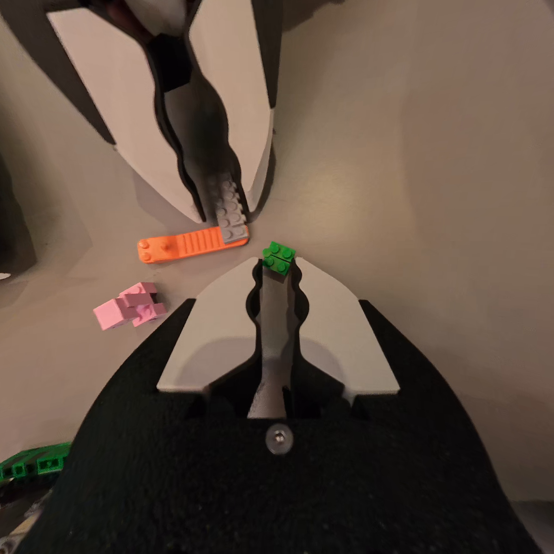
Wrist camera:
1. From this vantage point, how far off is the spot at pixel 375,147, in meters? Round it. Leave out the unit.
0.15
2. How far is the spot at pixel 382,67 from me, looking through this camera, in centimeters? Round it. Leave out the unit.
15
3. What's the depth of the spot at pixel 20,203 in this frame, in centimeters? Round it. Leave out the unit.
17
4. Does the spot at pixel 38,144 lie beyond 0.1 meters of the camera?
Yes
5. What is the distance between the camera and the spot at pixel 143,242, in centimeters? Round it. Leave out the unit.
15
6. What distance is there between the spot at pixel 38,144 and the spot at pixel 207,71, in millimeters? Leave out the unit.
168
